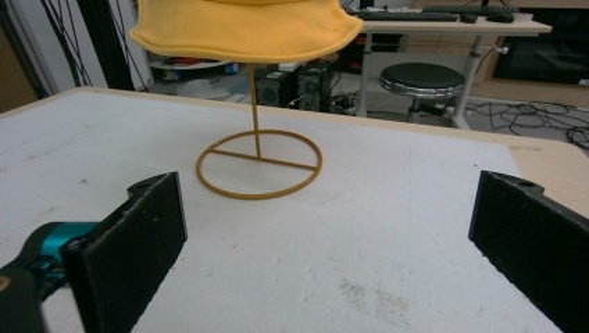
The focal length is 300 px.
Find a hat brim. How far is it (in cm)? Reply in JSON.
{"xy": [242, 28], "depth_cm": 22.0}
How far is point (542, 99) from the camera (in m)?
2.142
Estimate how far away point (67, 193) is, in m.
0.337
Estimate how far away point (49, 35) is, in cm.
166.9
